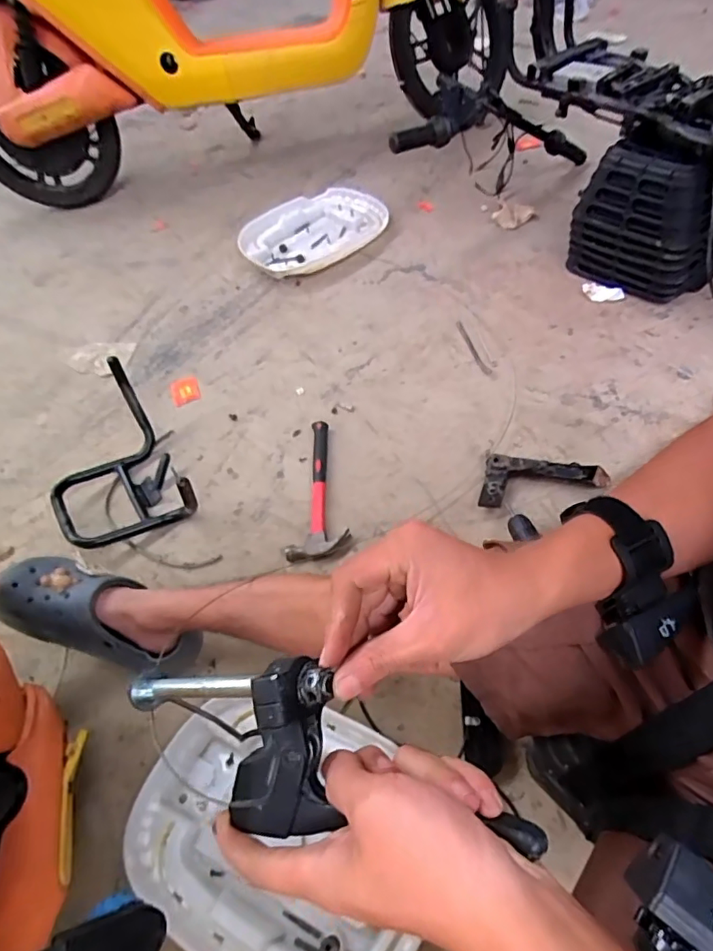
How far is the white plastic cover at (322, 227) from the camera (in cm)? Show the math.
Edges: (247, 261), (383, 202)
Real span ~ 36.6 cm
Apparent span = sqrt((383 - 247)**2 + (261 - 202)**2) = 148 px
Focal length ~ 520 px
Distance = focal length * real span / apparent span = 520 * 36.6 / 148 = 128.6 cm
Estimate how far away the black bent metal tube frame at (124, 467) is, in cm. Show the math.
Edges: (107, 357), (197, 512)
Real span ~ 29.4 cm
Apparent span = sqrt((197 - 107)**2 + (512 - 357)**2) = 179 px
Distance = focal length * real span / apparent span = 520 * 29.4 / 179 = 85.4 cm
